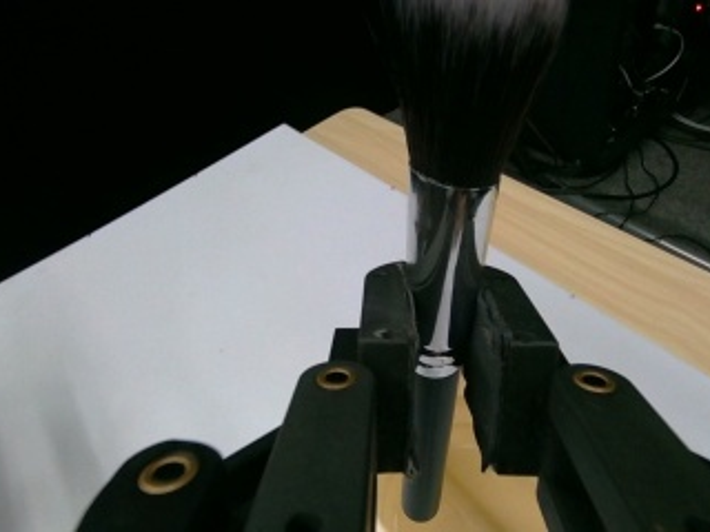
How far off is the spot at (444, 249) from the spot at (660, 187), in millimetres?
It's about 1503 mm.
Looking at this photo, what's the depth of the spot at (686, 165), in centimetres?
Looks like 134.5 cm.
